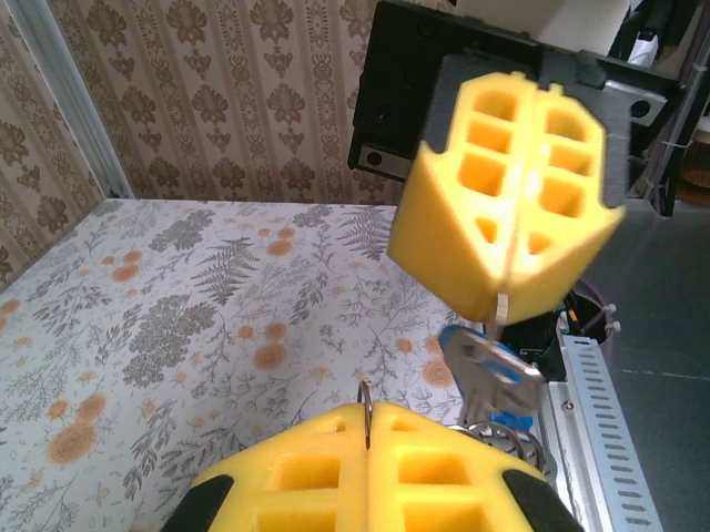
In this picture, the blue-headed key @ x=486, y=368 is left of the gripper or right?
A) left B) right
B
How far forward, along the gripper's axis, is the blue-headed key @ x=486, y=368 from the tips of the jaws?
8 mm.
